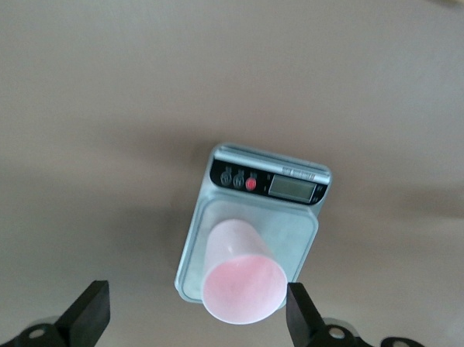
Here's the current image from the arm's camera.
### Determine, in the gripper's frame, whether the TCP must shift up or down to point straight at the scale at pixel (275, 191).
up

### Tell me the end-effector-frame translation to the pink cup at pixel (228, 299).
right by 1.9 cm, down by 5.3 cm, forward by 9.1 cm

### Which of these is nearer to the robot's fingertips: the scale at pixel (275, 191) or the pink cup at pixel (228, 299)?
pink cup

